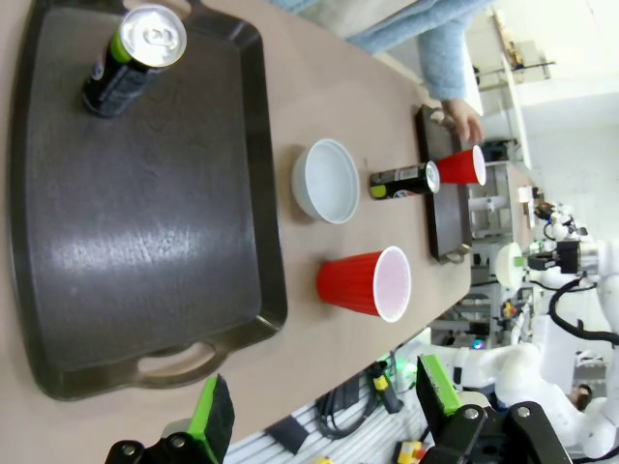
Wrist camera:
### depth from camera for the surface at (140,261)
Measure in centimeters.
31 cm.

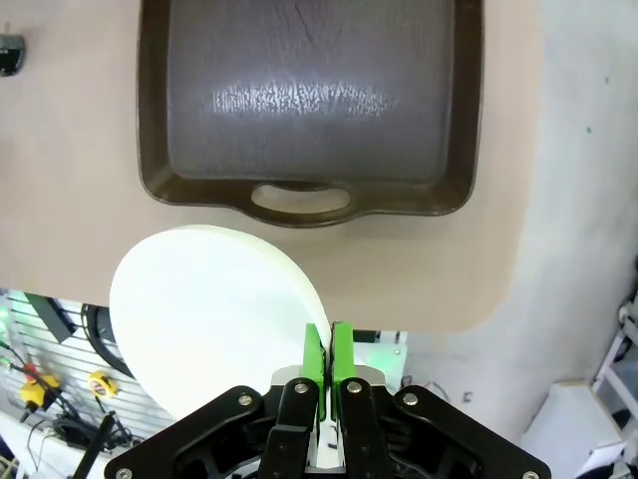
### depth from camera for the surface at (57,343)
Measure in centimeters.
59 cm.

